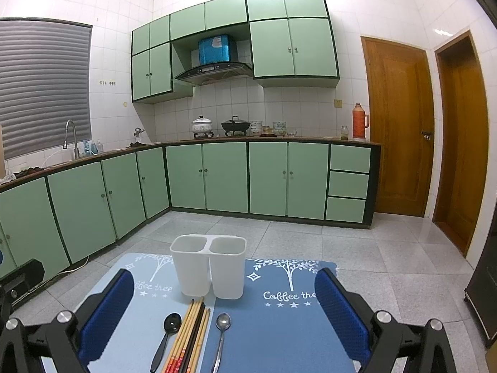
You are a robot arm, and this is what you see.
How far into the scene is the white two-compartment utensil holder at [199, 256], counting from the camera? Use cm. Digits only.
41.7

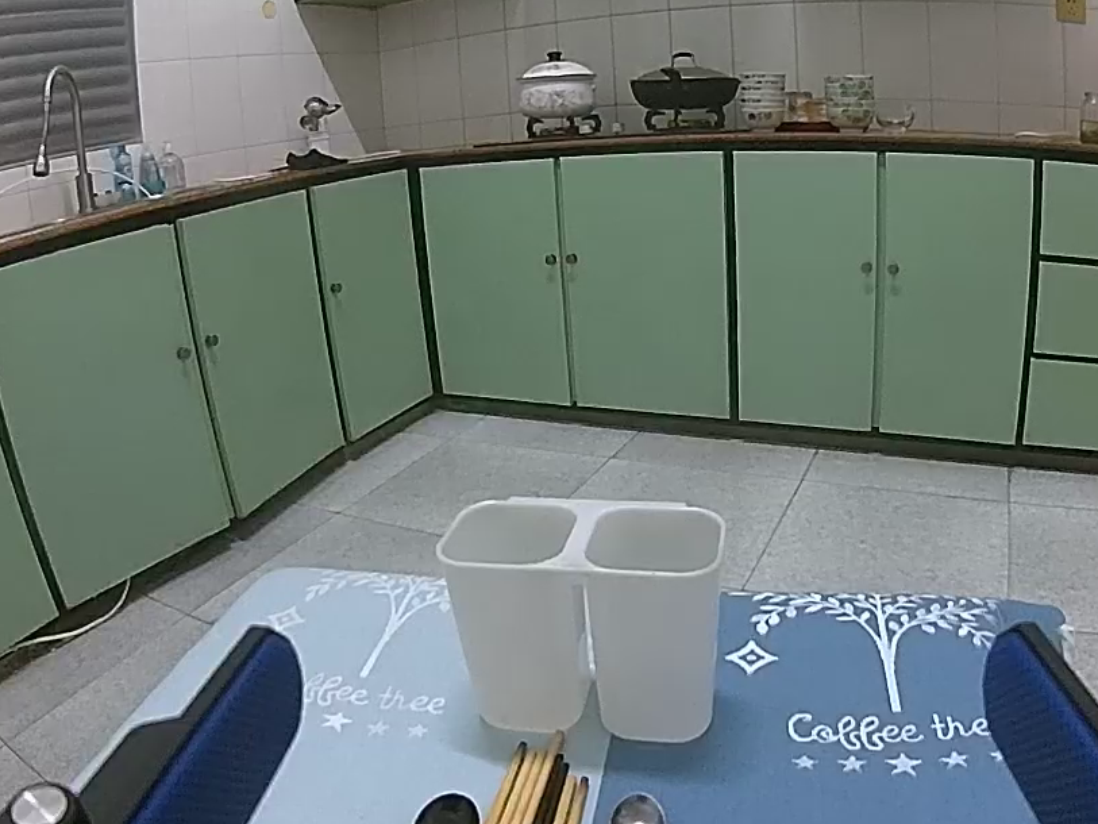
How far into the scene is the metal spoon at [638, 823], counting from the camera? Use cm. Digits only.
38.7

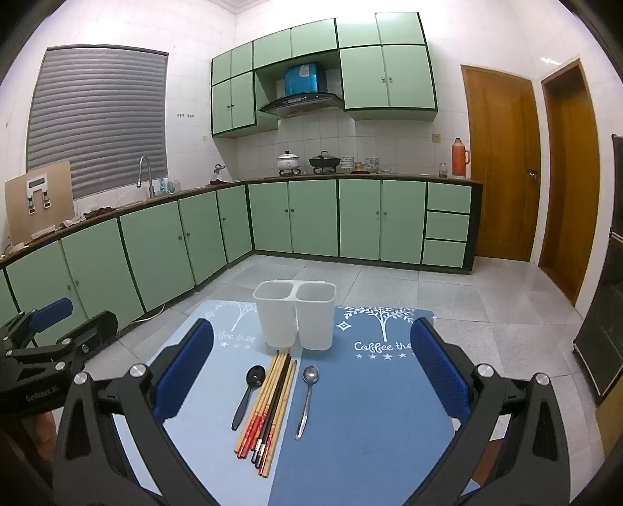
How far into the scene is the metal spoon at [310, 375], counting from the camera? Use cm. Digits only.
38.6

